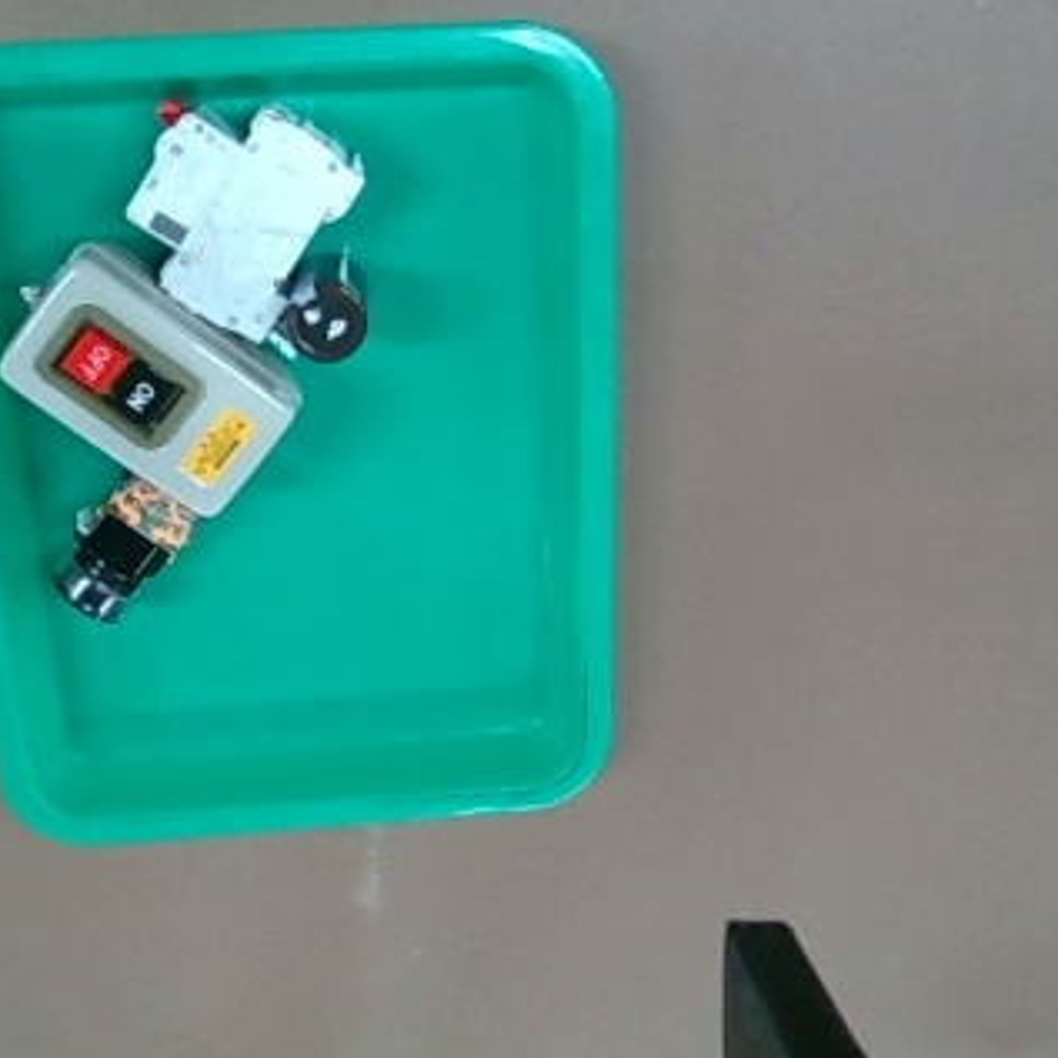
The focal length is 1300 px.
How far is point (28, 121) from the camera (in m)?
0.477
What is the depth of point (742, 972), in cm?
13.8
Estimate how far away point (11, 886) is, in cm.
60.1
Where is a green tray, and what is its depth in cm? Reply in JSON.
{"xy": [372, 645], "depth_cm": 56.9}
